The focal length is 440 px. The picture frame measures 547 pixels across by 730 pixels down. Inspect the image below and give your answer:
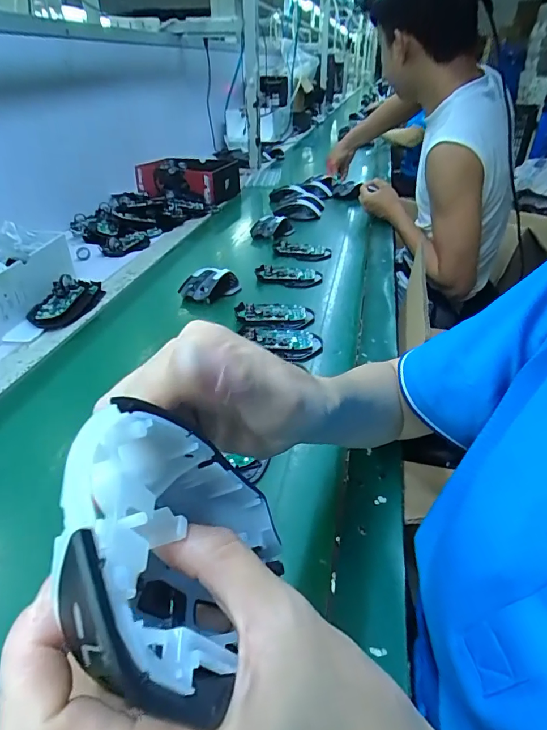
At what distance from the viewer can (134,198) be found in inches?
40.53

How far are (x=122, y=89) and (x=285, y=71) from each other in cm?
132.2

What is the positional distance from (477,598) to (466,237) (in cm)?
82.7

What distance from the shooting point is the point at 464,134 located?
80.3cm

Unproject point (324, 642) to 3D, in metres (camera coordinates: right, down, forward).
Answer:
(0.015, 0.083, 0.131)

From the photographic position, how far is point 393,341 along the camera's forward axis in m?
0.600

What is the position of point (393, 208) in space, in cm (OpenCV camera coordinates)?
(27.9, -36.2, 101.5)

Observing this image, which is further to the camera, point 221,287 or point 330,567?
point 221,287

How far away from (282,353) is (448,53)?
0.701 meters

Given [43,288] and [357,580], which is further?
[43,288]

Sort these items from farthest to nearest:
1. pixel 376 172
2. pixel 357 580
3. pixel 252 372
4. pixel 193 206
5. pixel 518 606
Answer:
pixel 376 172
pixel 193 206
pixel 357 580
pixel 518 606
pixel 252 372

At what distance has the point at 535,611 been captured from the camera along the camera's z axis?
194 millimetres

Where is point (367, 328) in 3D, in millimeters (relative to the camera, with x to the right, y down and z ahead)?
(138, -53, 640)

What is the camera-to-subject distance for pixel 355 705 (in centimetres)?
12.2

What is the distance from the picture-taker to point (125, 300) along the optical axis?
716 millimetres

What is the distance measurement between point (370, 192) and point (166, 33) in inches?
33.77

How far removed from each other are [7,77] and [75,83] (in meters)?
0.181

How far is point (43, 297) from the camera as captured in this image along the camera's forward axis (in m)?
0.667

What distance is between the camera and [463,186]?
0.837 m

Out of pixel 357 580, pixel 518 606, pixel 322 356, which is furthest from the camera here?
pixel 322 356

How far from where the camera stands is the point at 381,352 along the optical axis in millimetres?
578

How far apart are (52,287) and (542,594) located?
72.4 centimetres

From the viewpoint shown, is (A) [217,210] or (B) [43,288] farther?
(A) [217,210]
